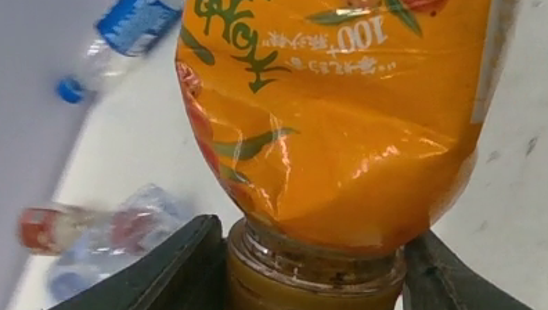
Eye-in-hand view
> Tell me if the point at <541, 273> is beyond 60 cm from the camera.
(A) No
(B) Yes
(A) No
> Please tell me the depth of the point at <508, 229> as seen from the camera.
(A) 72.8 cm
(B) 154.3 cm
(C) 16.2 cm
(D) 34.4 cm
(D) 34.4 cm
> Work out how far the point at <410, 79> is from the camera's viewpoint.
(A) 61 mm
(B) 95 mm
(B) 95 mm
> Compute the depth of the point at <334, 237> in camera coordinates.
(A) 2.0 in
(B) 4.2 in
(B) 4.2 in
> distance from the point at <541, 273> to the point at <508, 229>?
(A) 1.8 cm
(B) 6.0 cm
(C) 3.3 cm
(C) 3.3 cm
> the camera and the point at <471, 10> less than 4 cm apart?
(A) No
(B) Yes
(A) No
